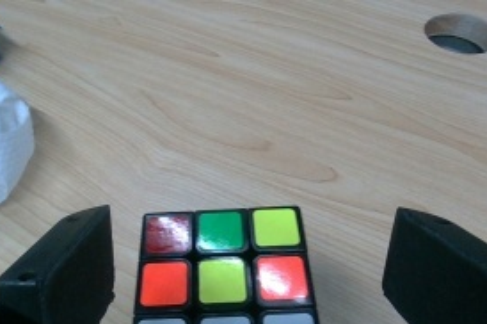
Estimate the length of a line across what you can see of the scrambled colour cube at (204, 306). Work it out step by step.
Real size: about 4.9 cm
Endpoints: (136, 308), (315, 304)
Size in the image = sqrt((315 - 136)^2 + (308 - 304)^2) = 179 px
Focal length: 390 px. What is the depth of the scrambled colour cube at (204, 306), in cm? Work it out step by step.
Depth = focal length * real size / size in the image = 390 * 4.9 / 179 = 10.7 cm
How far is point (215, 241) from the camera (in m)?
0.127
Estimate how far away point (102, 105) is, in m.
0.255
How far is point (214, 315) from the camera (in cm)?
11.4
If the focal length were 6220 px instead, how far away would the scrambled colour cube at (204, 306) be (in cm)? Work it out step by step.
Depth = focal length * real size / size in the image = 6220 * 4.9 / 179 = 170.3 cm
